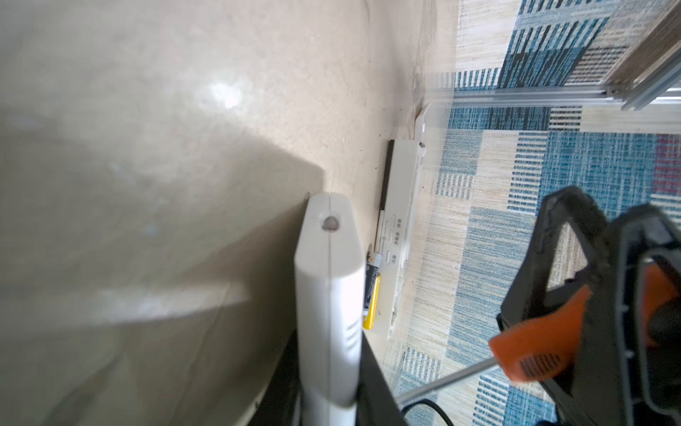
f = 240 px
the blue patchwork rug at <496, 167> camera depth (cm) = 66.8
